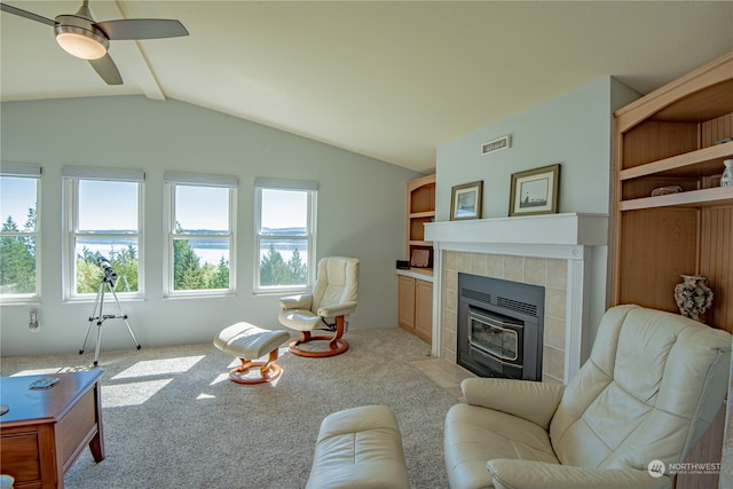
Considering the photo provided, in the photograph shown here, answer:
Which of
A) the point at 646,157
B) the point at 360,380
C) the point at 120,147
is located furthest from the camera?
the point at 120,147

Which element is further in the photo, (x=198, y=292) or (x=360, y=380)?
(x=198, y=292)

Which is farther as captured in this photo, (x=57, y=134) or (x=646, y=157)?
(x=57, y=134)

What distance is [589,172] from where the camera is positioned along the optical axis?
2268 millimetres

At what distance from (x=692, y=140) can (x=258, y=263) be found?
4200mm

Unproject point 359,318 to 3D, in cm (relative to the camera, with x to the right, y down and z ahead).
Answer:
(-10, 104, 480)

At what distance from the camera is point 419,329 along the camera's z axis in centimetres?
444

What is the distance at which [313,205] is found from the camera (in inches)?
184

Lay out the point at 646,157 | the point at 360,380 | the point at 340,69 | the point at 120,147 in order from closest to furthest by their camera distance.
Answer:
the point at 646,157, the point at 340,69, the point at 360,380, the point at 120,147

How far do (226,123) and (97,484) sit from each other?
12.0 feet

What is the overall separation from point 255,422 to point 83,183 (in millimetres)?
3349

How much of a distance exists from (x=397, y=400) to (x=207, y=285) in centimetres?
277

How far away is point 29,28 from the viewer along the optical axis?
2.48 metres

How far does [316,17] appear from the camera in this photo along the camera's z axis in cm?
208

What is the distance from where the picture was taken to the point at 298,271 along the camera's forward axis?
4656mm

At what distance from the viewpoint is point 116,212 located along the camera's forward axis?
12.9 feet

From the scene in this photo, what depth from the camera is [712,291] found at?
206 centimetres

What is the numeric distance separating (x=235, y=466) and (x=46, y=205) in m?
3.56

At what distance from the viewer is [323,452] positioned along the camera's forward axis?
150 cm

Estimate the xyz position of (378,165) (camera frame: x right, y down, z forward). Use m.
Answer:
(0.17, -1.11, 4.85)

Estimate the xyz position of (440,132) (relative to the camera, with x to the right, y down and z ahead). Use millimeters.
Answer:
(751, -1141, 3502)

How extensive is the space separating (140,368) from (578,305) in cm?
383

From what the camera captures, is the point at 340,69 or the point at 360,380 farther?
the point at 360,380
